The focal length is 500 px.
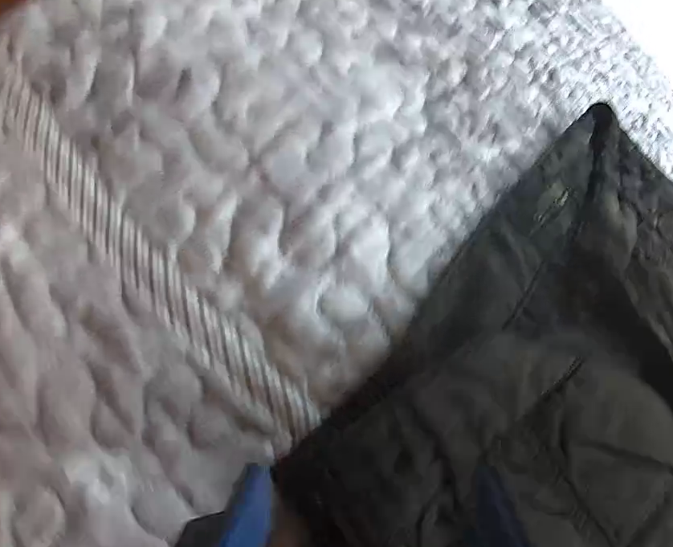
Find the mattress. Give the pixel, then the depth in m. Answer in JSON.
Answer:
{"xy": [52, 216], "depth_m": 0.166}

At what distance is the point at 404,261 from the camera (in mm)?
195

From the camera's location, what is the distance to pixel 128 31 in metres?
0.204

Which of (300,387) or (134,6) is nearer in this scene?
(300,387)

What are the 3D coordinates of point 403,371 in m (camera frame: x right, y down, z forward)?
(0.025, 0.036, 0.179)

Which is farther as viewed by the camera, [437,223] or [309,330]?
[437,223]

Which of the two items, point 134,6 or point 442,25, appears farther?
point 442,25

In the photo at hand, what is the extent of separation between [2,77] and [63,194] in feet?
0.266

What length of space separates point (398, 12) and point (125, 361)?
0.861ft

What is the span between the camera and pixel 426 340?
0.185 metres

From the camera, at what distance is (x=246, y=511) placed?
0.282 feet

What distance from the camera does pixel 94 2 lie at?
208mm

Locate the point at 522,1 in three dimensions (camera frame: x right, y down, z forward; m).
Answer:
(0.162, -0.257, 0.382)

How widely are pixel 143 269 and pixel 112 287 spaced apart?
0.013 m

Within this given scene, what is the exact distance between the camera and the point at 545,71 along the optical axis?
13.00 inches

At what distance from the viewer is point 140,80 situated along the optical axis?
19.6cm

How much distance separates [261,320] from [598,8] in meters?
0.571

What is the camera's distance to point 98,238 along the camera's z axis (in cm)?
16.9
